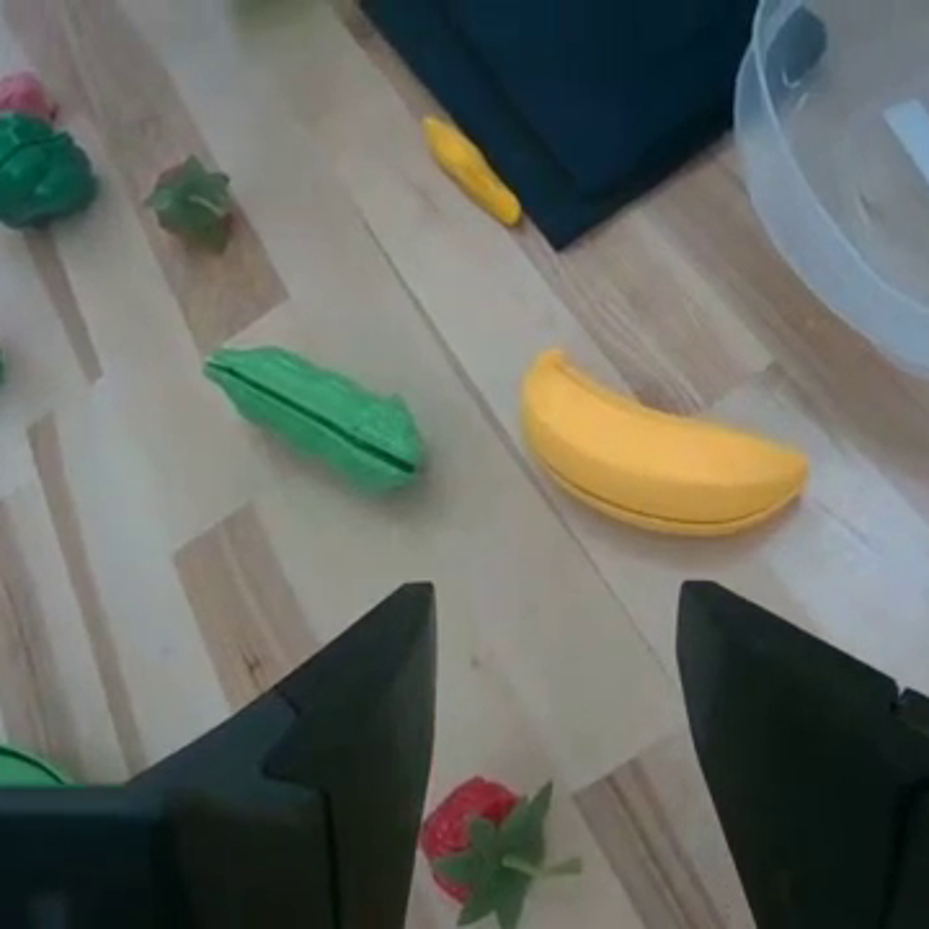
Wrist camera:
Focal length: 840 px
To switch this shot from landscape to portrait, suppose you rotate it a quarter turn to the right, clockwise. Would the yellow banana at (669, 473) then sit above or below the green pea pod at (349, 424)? below
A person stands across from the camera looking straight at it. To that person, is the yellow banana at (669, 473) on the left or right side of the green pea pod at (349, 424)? left
